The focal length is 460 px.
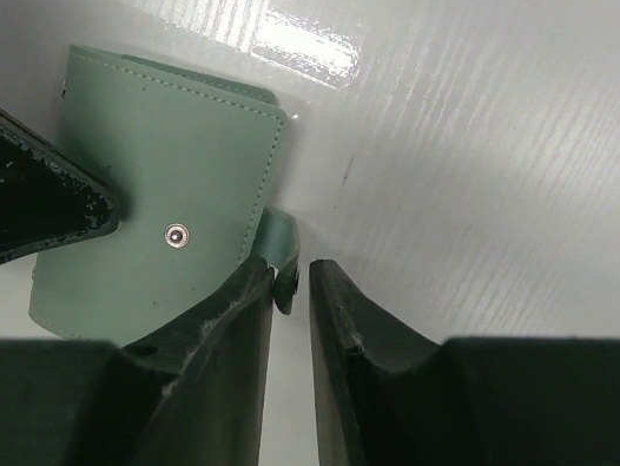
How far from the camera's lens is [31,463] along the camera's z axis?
0.090 feet

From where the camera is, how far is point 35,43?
0.508ft

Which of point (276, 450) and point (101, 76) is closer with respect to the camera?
point (101, 76)

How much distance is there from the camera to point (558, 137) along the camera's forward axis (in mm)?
174

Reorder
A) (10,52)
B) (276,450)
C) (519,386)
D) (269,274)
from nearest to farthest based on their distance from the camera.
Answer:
(519,386)
(269,274)
(10,52)
(276,450)

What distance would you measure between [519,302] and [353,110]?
0.105 metres

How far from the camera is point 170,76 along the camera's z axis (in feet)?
0.472

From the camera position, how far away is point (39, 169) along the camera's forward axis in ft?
0.405

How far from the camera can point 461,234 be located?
0.597ft

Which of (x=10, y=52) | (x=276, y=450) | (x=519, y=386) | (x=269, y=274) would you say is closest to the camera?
(x=519, y=386)

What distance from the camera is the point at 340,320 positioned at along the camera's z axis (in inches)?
3.58

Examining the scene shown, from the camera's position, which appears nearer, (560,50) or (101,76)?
(101,76)

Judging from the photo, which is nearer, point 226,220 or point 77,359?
point 77,359

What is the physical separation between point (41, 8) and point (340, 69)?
0.348 feet

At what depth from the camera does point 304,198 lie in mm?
174

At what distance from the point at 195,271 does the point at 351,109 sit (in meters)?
0.081

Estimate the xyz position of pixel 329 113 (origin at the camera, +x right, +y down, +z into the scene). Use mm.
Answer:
(7, -43, 166)

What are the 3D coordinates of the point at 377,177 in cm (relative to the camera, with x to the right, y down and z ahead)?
(2.6, -2.1, 17.4)

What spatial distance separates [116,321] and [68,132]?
68mm

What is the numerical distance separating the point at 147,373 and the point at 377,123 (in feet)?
0.477

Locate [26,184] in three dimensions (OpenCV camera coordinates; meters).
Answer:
(-0.077, -0.013, 0.122)

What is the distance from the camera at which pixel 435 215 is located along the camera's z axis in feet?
0.587

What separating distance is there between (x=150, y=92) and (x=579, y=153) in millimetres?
159
